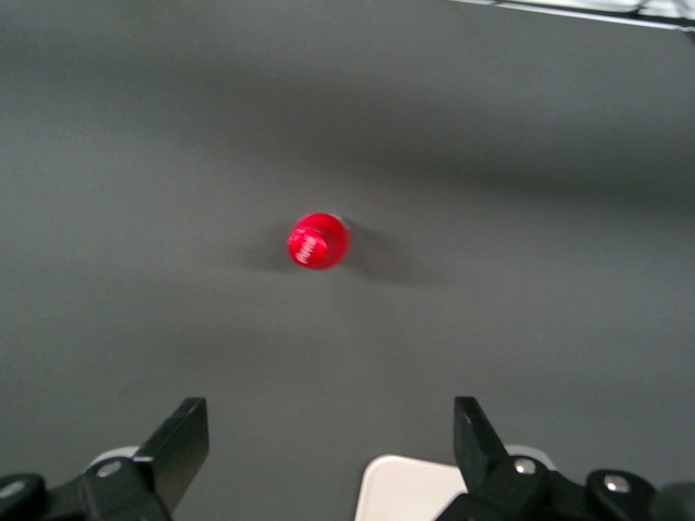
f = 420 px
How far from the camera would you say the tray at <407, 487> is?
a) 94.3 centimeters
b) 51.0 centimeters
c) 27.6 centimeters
b) 51.0 centimeters
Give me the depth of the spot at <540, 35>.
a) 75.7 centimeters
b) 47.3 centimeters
b) 47.3 centimeters
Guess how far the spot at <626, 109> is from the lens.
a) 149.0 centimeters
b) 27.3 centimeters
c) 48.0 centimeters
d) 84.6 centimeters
c) 48.0 centimeters
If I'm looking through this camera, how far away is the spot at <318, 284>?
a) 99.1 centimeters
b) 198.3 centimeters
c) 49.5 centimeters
c) 49.5 centimeters
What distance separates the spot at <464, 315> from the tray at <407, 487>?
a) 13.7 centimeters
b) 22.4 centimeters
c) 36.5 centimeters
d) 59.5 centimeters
b) 22.4 centimeters
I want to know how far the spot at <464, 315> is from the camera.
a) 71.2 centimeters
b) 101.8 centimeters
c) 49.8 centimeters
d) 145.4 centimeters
c) 49.8 centimeters
